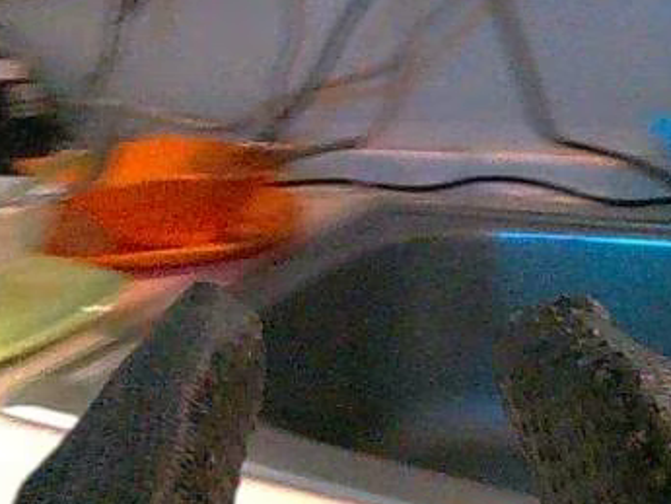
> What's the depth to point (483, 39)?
63.3 cm
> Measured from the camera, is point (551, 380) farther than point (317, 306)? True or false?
false
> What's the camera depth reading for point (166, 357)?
8.3 cm
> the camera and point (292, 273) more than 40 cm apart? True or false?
true
